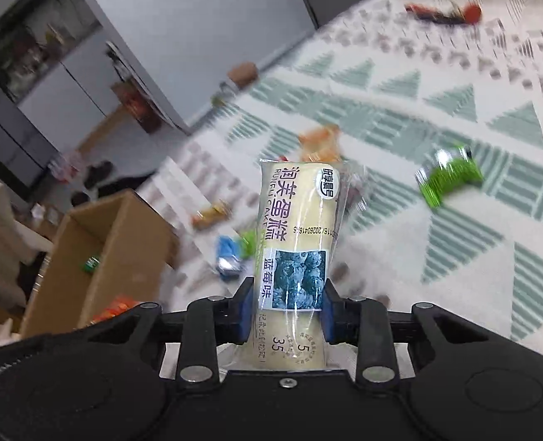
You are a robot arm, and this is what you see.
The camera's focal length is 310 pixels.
Q1. Would you say the pale blueberry cake roll located at <294, 243> or the spot at pixel <491, 341> is farther from the camera? Reply in plain English.
A1. Of the pale blueberry cake roll located at <294, 243> and the spot at pixel <491, 341>, the more distant from the viewpoint is the pale blueberry cake roll located at <294, 243>.

Q2. What is the distance between the camera and the spot at pixel <228, 77>? Give it in cm. Reply in plain English.
A2. Along the camera's viewing axis, the spot at pixel <228, 77> is 131.2 centimeters out.

Q3. How much distance separates the camera from the spot at pixel <48, 310>? Give it in cm. Reply in plain English.
A3. In camera coordinates, the spot at pixel <48, 310> has a depth of 31.0 centimeters.

Q4. Does the spot at pixel <140, 330> appear deeper in the image than the spot at pixel <24, 187>?
A4. No

